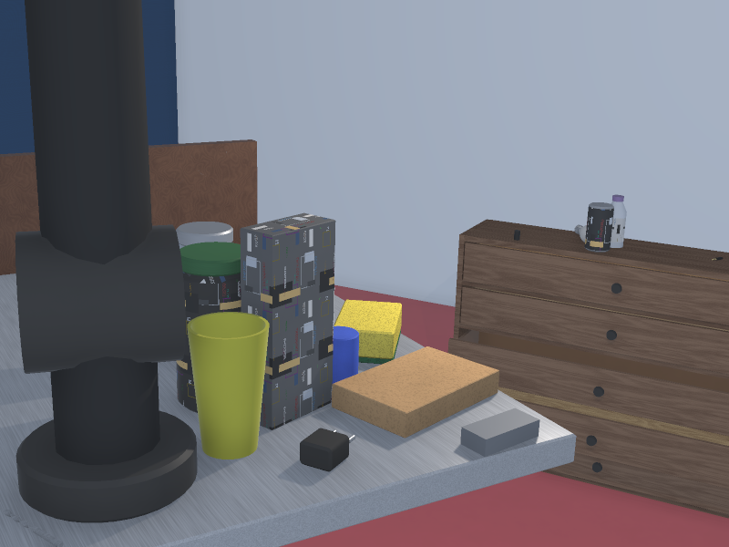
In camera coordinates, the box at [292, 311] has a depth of 87.5 cm.
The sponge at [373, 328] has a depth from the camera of 104.9 cm.
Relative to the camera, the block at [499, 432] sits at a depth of 86.0 cm.
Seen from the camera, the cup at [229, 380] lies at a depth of 80.4 cm.
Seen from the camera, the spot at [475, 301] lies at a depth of 270.2 cm.
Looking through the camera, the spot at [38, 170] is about 70.6 cm away.
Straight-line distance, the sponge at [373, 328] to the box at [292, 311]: 19.1 cm.
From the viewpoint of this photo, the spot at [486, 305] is 269.0 cm away.
